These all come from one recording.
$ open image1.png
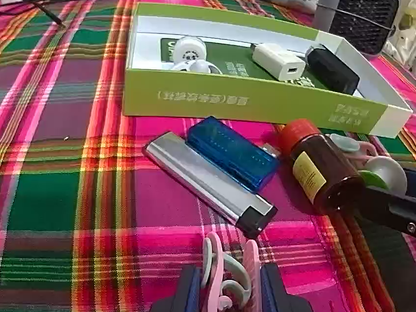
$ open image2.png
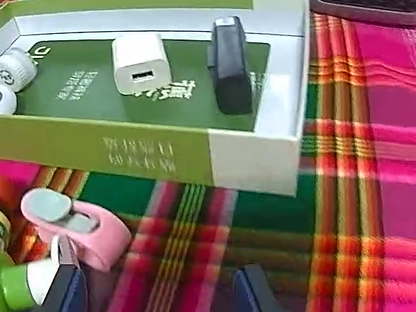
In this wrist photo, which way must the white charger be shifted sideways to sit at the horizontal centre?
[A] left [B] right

B

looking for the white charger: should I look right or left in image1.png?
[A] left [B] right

B

